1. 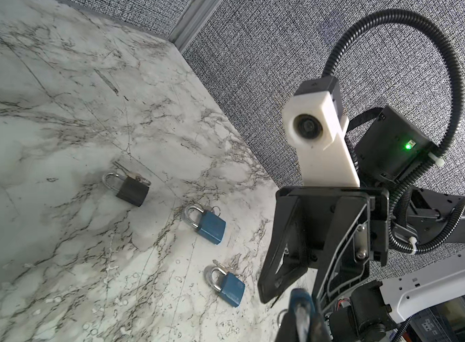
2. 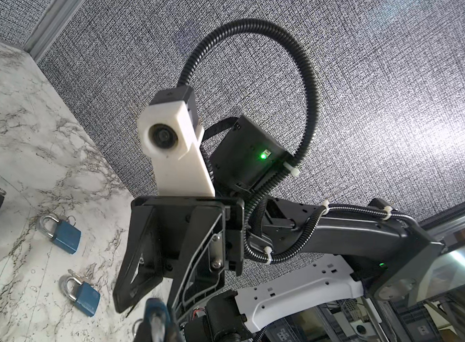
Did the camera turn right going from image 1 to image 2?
Yes
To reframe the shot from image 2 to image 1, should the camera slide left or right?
Left
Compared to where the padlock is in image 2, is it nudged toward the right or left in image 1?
Right
